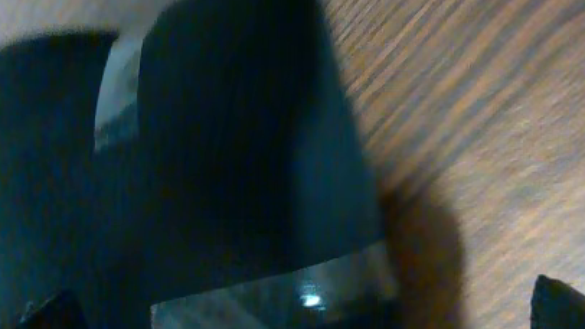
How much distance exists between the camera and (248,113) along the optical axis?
14.7cm

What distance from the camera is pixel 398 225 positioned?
0.13 m

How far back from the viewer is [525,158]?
12.2 cm

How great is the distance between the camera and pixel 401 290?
0.13m

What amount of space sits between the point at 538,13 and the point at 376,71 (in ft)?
0.15

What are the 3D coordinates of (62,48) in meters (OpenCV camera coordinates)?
(-0.092, -0.046, 0.183)

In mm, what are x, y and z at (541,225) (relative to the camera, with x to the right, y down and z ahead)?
(63, 16, 120)

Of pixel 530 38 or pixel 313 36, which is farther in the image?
pixel 313 36

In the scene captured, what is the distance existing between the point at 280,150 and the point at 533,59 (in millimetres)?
75

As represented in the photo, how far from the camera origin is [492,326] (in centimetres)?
12.3

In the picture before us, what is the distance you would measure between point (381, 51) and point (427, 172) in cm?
3.9

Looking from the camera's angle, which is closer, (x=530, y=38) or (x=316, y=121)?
(x=530, y=38)

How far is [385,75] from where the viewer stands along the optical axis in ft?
0.45

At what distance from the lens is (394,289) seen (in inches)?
5.27

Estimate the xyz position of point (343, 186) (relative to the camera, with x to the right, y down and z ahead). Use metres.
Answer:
(0.015, 0.006, 0.139)

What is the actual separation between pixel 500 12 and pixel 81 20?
0.527 feet

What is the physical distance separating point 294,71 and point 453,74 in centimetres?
4.8

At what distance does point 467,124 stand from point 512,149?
0.01 m

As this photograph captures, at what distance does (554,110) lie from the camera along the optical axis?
0.12 m

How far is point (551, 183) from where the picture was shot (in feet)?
0.39
